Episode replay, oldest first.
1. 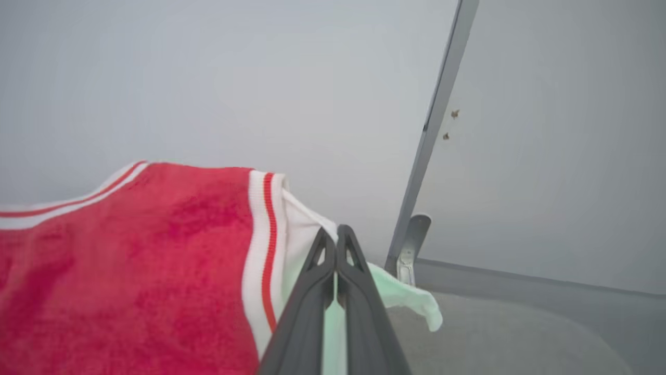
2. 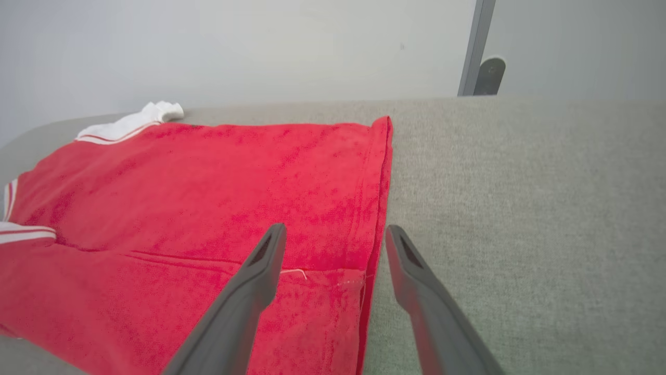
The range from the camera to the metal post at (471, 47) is 37 cm.
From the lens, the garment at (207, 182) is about 24 cm away.
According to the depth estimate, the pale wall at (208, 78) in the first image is 30 cm from the camera.
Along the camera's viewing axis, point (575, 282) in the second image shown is 14 cm out.
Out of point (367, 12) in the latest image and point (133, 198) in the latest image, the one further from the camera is point (367, 12) in the latest image.
